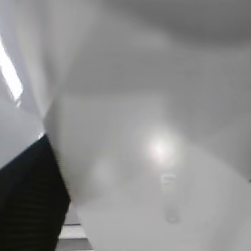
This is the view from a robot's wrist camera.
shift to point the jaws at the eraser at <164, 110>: Left by 0 cm, up by 3 cm
